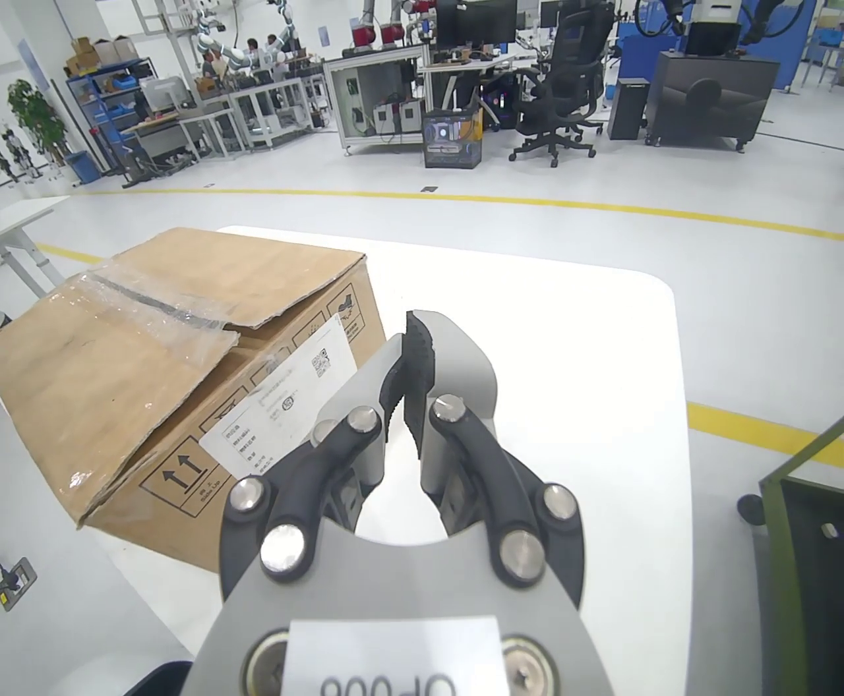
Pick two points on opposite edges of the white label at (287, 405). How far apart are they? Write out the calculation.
Actual size ~ 12.7 cm
Opposite edges: (223, 466), (349, 348)
Apparent size = sqrt((349 - 223)**2 + (466 - 348)**2) = 173 px
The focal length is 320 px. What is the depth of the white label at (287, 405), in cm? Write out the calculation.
Distance = focal length * actual size / apparent size = 320 * 12.7 / 173 = 23.5 cm
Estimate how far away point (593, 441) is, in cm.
28.8
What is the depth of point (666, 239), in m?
1.604
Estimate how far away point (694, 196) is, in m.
1.918
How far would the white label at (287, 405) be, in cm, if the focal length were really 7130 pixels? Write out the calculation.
Distance = focal length * actual size / apparent size = 7130 * 12.7 / 173 = 523.4 cm
